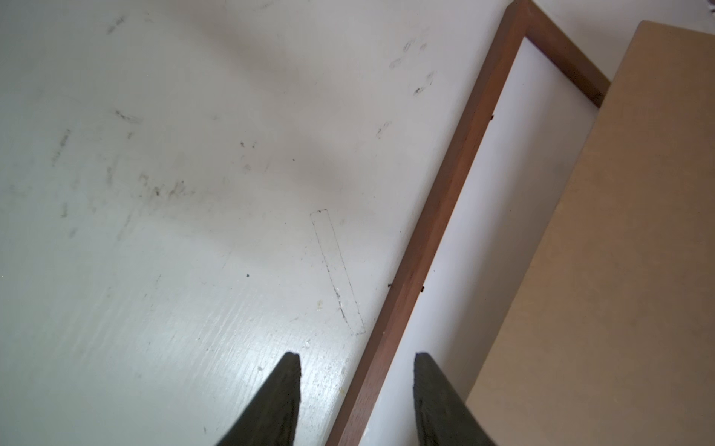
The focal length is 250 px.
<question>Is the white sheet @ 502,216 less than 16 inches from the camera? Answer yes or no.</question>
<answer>yes</answer>
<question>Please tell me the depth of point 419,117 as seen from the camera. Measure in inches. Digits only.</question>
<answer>7.4</answer>
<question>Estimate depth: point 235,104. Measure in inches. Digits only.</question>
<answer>6.0</answer>
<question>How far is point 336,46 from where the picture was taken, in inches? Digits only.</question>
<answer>6.6</answer>
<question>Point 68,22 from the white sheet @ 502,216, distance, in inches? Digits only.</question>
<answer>11.8</answer>
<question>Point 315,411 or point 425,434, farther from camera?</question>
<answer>point 315,411</answer>
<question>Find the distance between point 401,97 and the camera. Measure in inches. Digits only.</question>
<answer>7.2</answer>
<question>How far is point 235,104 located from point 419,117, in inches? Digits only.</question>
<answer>4.9</answer>
